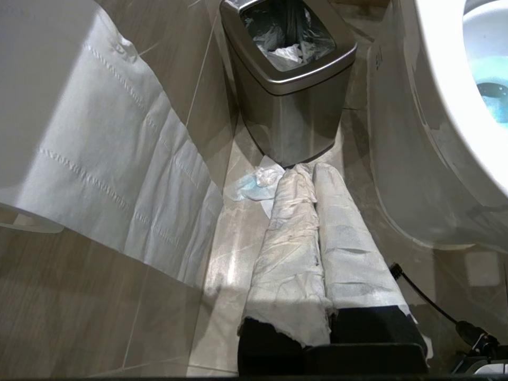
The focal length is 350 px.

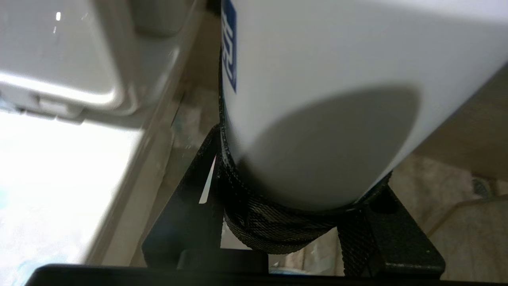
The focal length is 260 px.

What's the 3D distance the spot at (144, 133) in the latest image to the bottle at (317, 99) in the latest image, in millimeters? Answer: 200
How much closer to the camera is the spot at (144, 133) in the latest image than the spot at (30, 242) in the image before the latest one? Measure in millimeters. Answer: 41
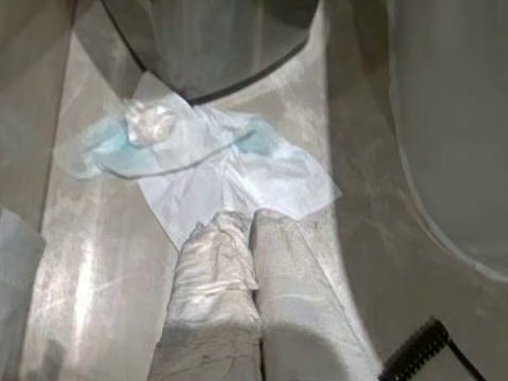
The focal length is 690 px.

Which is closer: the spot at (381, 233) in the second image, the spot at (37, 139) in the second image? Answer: spot at (381, 233) in the second image
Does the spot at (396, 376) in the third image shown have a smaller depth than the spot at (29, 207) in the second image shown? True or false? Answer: False
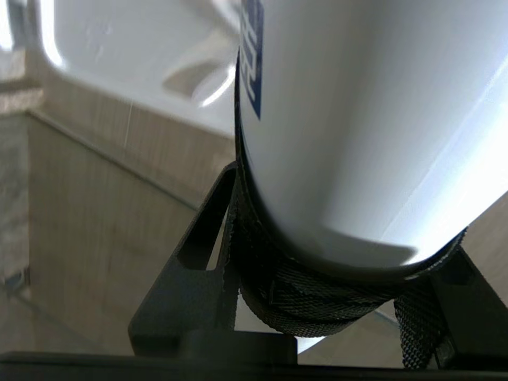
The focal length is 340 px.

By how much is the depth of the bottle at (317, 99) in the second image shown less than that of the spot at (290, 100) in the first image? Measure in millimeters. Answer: 513
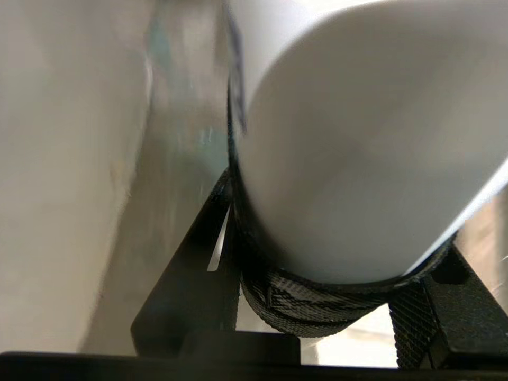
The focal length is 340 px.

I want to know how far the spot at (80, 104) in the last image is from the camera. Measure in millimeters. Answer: 325
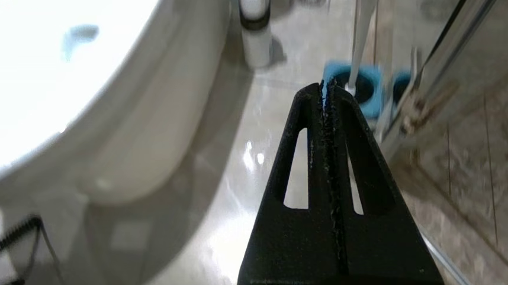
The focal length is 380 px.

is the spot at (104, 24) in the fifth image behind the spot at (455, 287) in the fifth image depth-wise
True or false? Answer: True
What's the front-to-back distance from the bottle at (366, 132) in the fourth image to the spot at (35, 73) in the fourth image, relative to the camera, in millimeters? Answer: 707
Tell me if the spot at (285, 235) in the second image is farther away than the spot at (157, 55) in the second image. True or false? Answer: False
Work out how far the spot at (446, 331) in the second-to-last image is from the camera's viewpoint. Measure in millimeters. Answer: 67
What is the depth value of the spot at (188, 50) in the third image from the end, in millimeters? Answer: 256
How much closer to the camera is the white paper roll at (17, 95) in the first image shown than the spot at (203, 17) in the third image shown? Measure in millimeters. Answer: 417
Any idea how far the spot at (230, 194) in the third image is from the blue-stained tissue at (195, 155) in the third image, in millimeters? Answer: 53
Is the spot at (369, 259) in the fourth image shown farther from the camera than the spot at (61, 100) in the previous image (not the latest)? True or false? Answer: False
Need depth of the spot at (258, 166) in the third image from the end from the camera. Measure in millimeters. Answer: 67
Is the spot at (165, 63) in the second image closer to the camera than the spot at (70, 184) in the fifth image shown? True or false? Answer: True
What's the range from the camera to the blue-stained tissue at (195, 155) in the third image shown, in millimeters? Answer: 681
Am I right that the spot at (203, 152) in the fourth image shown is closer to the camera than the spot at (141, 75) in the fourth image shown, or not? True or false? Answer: False
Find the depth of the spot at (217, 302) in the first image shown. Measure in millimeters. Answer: 689
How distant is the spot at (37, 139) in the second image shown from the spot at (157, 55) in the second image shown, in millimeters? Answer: 121
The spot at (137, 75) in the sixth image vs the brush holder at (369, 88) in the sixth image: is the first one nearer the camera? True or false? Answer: True
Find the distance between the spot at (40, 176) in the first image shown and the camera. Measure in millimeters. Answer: 141
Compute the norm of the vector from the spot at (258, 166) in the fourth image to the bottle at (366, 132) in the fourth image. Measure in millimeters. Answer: 24
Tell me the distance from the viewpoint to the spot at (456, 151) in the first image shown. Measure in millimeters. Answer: 350
